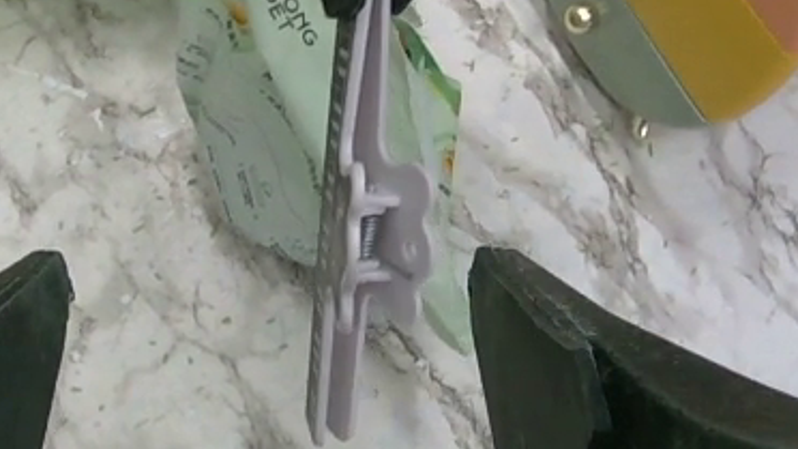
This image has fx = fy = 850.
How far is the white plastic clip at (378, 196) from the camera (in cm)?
23.8
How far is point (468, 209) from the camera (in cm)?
58.4
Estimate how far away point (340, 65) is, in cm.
22.4
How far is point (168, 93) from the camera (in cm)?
59.9
